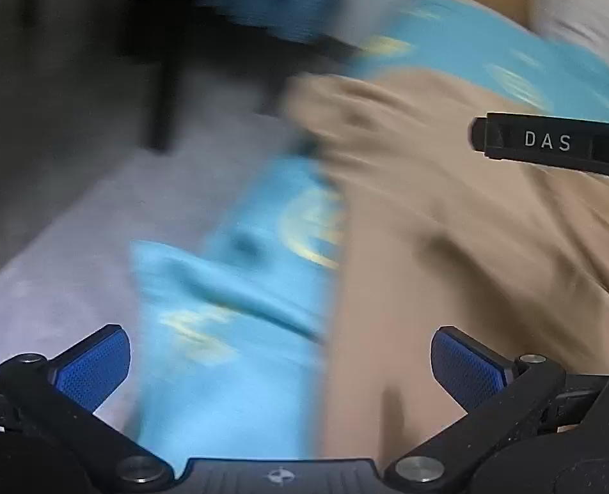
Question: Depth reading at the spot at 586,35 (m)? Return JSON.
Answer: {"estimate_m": 0.811}

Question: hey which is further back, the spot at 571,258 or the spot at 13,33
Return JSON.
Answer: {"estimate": "spot at 13,33"}

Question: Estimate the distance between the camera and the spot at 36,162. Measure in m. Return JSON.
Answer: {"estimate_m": 0.763}

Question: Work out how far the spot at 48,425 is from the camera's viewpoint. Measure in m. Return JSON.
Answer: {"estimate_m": 0.070}

